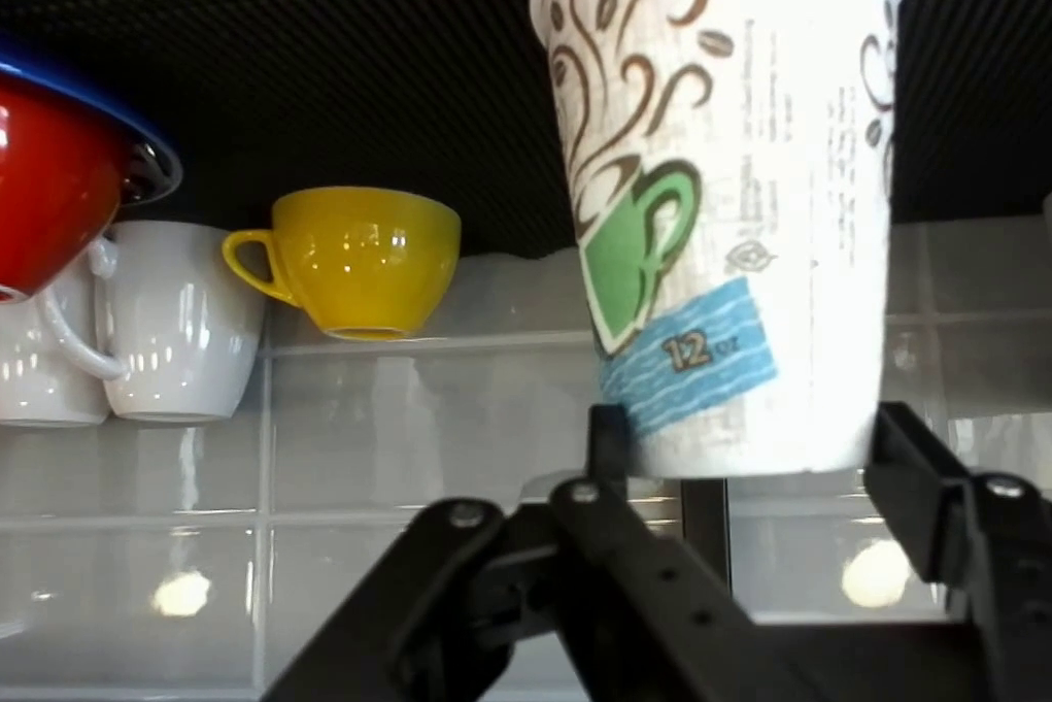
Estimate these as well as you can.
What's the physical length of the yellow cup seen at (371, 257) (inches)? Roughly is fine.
~4in
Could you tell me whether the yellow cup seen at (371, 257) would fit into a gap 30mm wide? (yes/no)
No
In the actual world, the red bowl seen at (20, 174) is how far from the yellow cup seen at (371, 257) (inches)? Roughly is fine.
~6in
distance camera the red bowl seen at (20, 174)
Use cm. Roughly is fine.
~22cm
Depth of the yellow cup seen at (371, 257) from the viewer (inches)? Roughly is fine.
~14in
